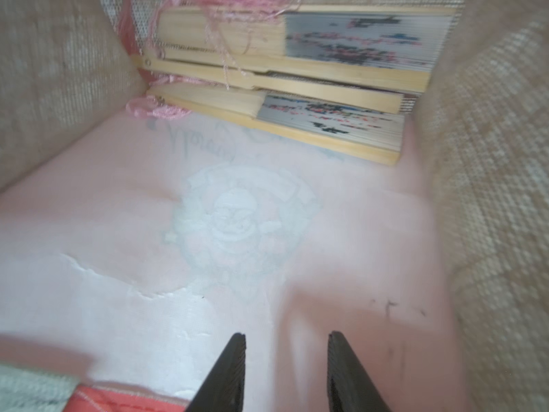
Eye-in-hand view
How far is the surface at [348, 117] from me, looking through this camera?
[a] 0.178 meters [b] 0.304 meters [c] 0.104 meters
[a]
Tell me the distance from the viewpoint to the surface at [146, 354].
[a] 0.185 meters [b] 0.123 meters
[b]
What's the distance from my viewpoint to the surface at [194, 193]?
[a] 0.170 meters [b] 0.086 meters [c] 0.658 meters [d] 0.334 meters
[a]
I'd like to know which is nearer the camera: the surface at [177, 228] or the surface at [364, 362].
[a] the surface at [364, 362] [b] the surface at [177, 228]
[a]
